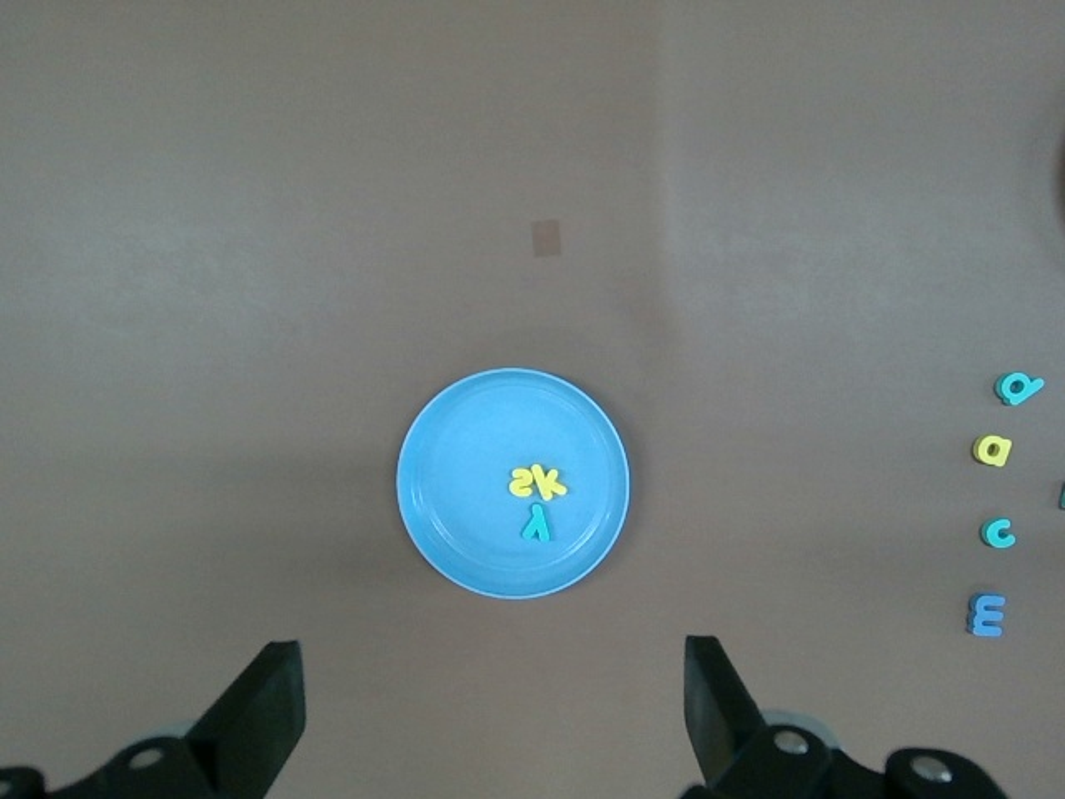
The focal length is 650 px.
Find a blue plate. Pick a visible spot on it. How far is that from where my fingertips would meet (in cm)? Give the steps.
Where the fingertips would meet: at (497, 650), depth ~ 16.4 cm
Blue plate: at (468, 500), depth ~ 56.8 cm
Ahead = object depth - fingertip depth = 56.8 - 16.4 = 40.4 cm
Right of the fingertips ~ -5.1 cm
Down from the fingertips ~ 2.0 cm
Distance = sqrt(ahead**2 + right**2 + down**2) = sqrt(40.4**2 + (-5.1)**2 + 2.0**2) = 40.8 cm
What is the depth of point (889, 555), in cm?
55.6
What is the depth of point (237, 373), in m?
0.576
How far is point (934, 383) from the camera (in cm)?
54.2
